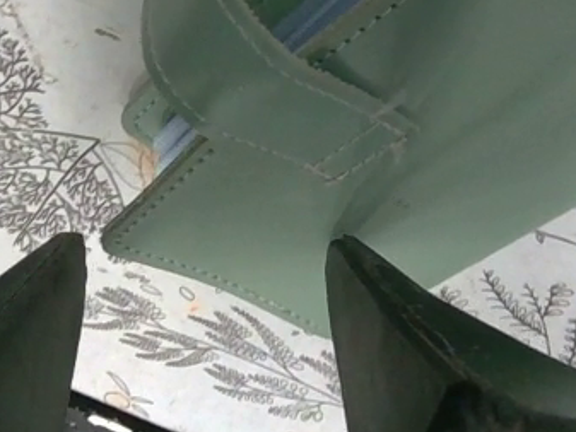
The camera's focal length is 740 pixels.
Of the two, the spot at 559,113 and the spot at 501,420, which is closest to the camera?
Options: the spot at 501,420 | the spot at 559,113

the spot at 501,420

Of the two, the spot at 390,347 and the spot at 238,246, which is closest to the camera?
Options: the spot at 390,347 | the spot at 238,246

the spot at 390,347

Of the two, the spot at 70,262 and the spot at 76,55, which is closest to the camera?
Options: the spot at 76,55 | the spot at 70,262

the spot at 70,262

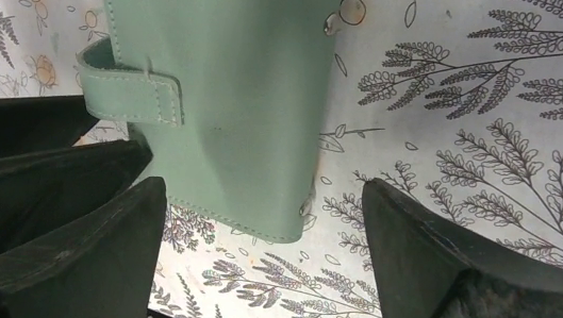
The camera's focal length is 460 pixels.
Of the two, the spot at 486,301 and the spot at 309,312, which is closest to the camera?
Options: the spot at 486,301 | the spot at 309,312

the spot at 486,301

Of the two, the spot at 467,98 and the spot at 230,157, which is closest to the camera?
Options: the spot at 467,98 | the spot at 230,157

the spot at 467,98

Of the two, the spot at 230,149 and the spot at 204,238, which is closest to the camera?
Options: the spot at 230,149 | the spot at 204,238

the spot at 230,149

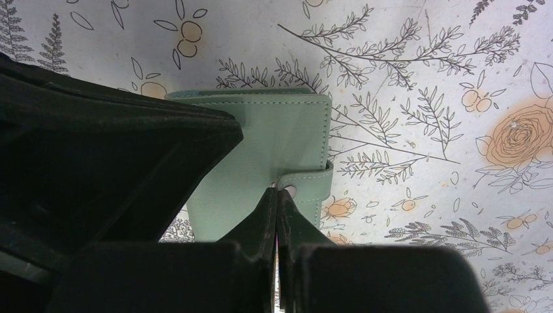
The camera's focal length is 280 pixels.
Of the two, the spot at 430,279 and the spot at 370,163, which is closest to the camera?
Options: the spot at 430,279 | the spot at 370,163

the spot at 430,279

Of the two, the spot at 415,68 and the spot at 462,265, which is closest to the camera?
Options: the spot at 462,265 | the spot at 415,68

the spot at 462,265

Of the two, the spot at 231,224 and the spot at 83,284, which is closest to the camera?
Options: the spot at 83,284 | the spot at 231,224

the spot at 83,284

